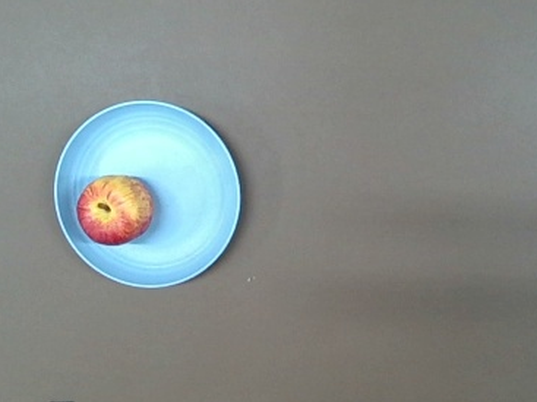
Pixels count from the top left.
Q: Would someone be mistaken to describe the blue plate at x=154, y=142 as bigger than the apple at x=116, y=203?
A: No.
Q: With only a small cloth at hand, which would be harder to cover completely, the blue plate at x=154, y=142 or the apple at x=116, y=203?
A: The blue plate.
Q: Right or left: which direction should I push the blue plate at x=154, y=142 to close its gap with the photo's centre line?
A: Right.
